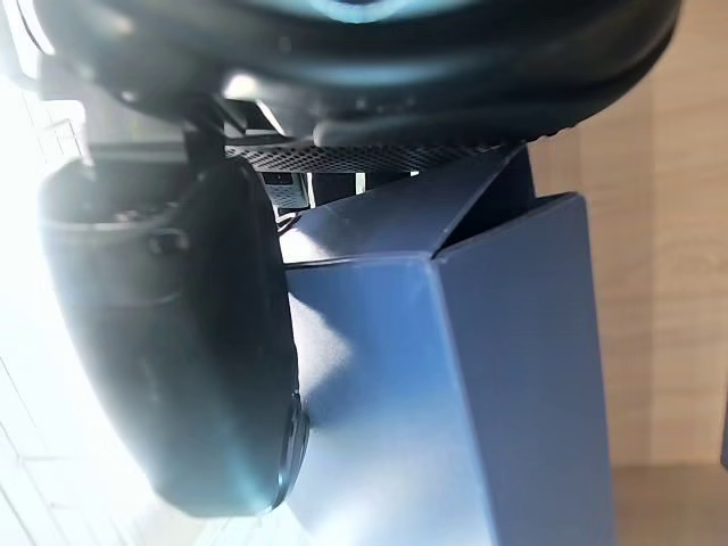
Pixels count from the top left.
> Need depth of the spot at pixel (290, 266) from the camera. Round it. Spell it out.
Seven centimetres.
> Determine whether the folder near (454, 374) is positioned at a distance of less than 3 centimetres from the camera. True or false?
False.
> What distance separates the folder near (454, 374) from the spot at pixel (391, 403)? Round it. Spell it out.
Two centimetres.
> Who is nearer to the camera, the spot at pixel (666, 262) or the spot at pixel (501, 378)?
The spot at pixel (501, 378).
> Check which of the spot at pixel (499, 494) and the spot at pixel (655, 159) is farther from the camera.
The spot at pixel (655, 159).
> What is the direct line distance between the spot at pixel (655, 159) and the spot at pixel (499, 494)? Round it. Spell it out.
Fifty-one centimetres.
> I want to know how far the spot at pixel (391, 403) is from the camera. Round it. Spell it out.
Eight centimetres.
